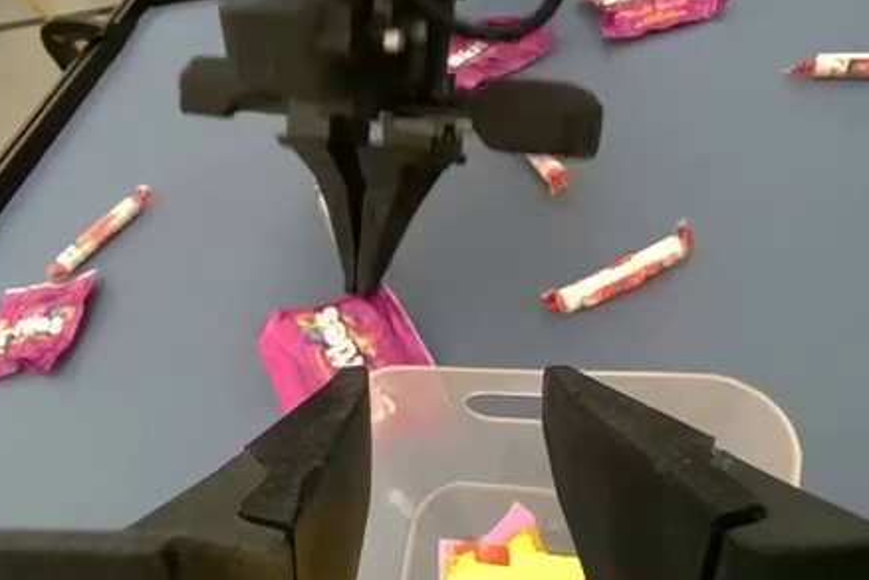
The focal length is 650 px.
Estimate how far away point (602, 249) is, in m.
0.33
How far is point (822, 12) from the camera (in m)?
0.39
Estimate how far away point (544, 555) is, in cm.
20.3
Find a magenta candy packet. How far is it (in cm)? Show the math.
Location: (356, 330)
Edge pixels: (266, 366), (409, 319)
Size in pixels = sqrt((409 - 266)^2 + (366 - 319)^2) = 151 px
Physical size: about 7.5 cm
Distance from the camera = focal length * physical size / size in pixels = 650 * 7.5 / 151 = 32.3 cm
